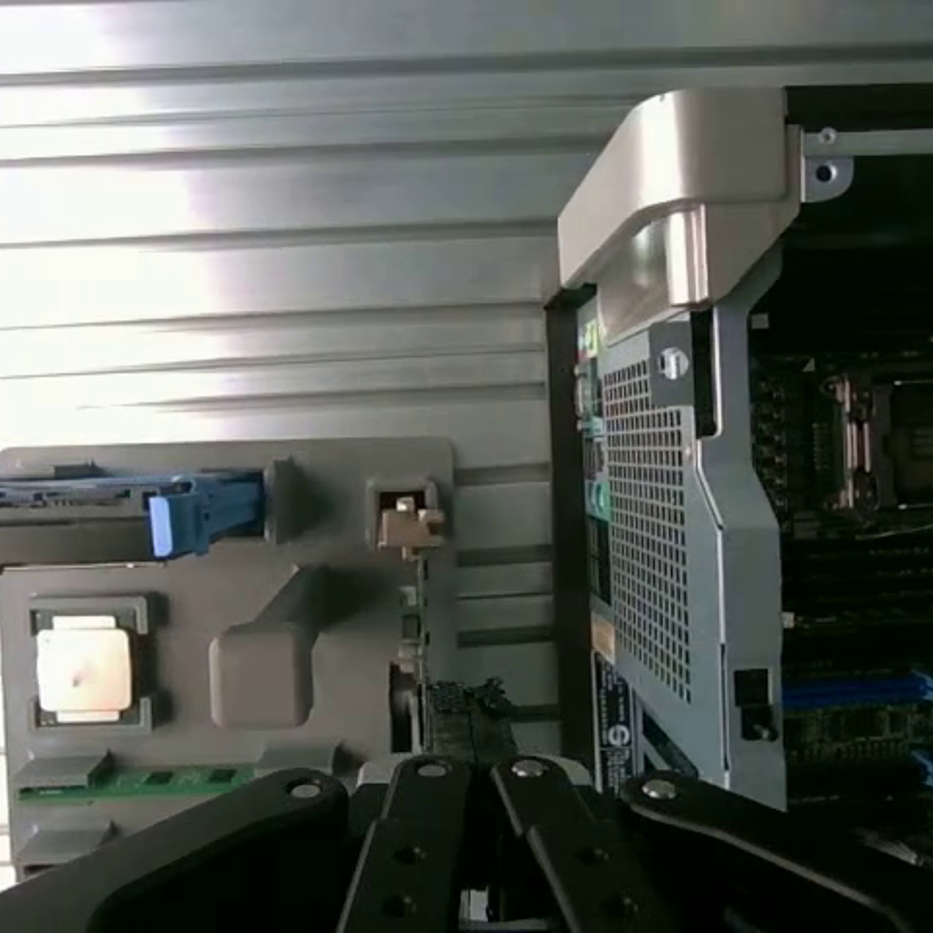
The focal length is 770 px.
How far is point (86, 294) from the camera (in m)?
0.369
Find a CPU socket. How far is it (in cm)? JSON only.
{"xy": [924, 438], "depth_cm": 35.9}
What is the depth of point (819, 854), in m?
0.086
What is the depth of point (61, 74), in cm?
36.4
